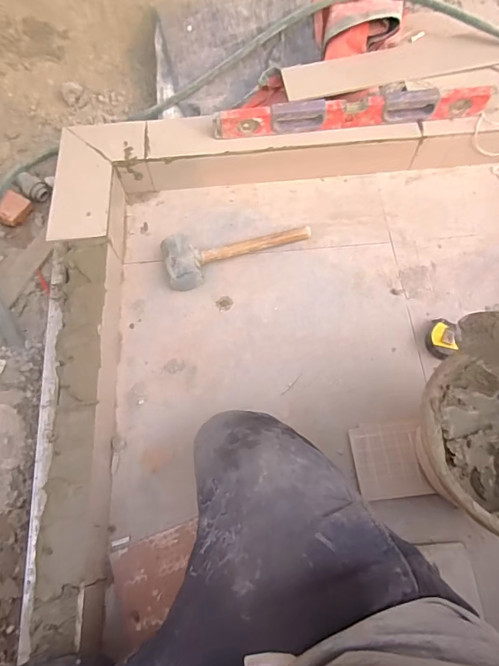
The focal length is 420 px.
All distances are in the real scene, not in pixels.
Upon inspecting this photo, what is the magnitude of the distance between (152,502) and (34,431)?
300 mm

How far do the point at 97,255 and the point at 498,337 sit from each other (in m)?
0.691

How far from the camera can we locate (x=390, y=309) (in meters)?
0.840

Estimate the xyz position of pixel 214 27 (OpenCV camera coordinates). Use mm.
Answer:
(-84, -743, 1020)

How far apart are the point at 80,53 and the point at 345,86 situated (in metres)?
0.715

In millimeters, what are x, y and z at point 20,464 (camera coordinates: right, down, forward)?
(-442, 254, 811)

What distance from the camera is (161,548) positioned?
0.696 m

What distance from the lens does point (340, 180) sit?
0.981m

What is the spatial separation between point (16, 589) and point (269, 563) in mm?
531

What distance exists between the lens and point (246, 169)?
3.227 feet

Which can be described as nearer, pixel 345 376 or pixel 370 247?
pixel 345 376

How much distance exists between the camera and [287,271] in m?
0.868

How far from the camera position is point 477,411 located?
68.0 cm

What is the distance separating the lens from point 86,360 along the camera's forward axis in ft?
2.430

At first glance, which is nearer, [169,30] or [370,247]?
[370,247]

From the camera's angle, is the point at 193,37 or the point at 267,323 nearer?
the point at 267,323

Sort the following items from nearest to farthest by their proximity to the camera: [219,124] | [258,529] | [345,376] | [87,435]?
1. [258,529]
2. [87,435]
3. [345,376]
4. [219,124]

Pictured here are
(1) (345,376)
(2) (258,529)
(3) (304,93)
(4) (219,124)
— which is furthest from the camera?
(3) (304,93)

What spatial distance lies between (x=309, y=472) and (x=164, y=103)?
999 mm

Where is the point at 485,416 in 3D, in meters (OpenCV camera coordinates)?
(0.381, 0.135, 0.679)

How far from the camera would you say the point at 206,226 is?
935mm

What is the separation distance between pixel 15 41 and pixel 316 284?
1.034 meters

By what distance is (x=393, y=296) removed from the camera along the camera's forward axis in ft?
2.794
